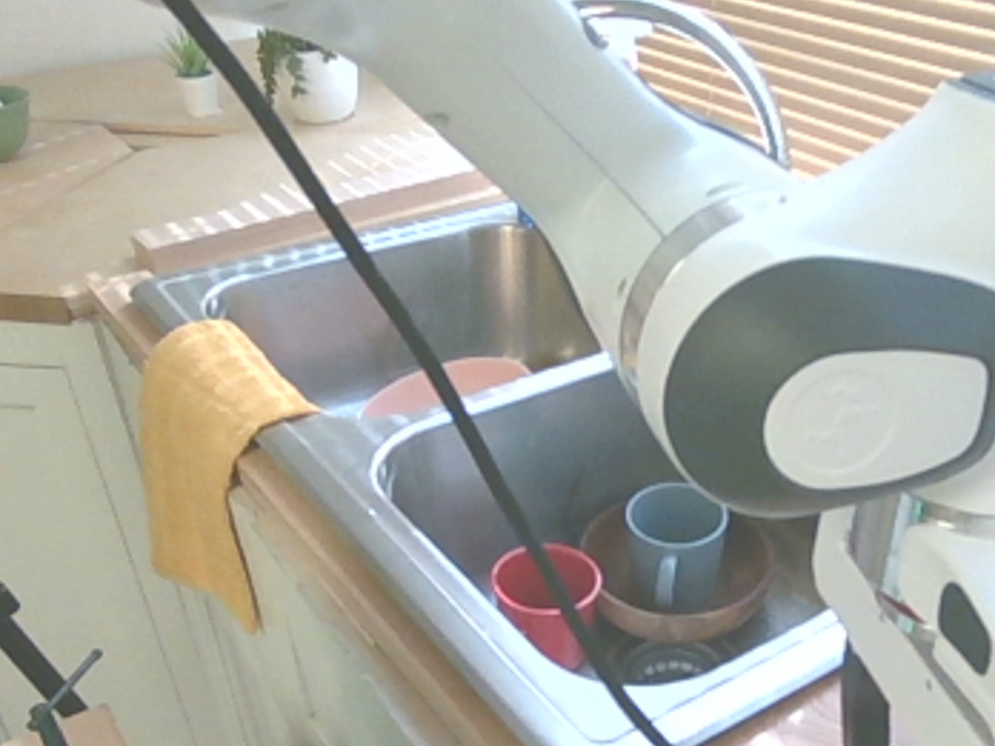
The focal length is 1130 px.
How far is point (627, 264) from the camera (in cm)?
37.1
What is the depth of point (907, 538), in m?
0.400
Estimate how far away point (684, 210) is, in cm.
36.0
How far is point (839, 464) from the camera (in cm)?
33.3
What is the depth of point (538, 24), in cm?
35.8
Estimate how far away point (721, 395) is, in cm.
32.1
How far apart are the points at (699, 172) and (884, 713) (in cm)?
28.1
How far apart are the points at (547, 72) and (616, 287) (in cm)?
7.2
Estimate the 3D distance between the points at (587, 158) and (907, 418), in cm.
15.1
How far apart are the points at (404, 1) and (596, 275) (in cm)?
10.7
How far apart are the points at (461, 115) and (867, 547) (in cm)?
21.0
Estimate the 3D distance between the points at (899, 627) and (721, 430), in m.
0.177
